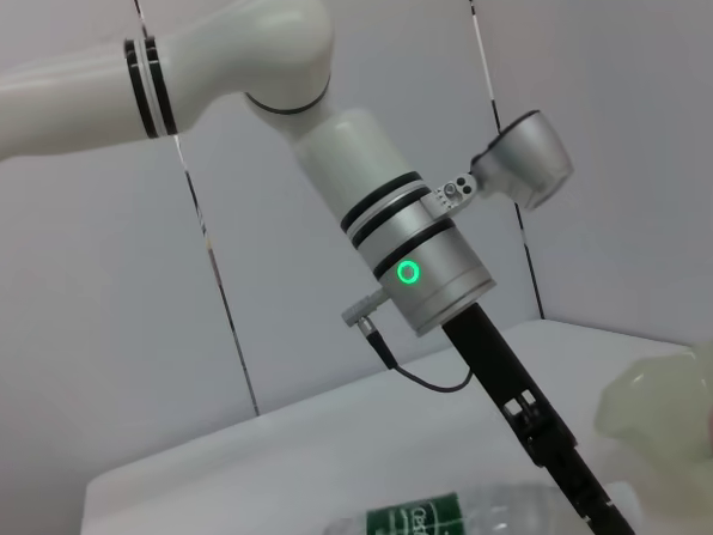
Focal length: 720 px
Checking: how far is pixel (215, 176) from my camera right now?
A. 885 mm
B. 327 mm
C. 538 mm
A

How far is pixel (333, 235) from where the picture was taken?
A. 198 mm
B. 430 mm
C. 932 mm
C

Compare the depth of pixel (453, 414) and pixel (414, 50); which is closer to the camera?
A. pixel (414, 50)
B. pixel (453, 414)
B

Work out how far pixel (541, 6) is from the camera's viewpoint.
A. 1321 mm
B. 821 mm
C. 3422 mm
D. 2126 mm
B

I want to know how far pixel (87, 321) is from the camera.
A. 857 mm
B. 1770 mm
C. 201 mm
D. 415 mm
A

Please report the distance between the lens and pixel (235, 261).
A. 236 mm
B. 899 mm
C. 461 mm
B

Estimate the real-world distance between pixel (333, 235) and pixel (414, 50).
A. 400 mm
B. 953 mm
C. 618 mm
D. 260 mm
D

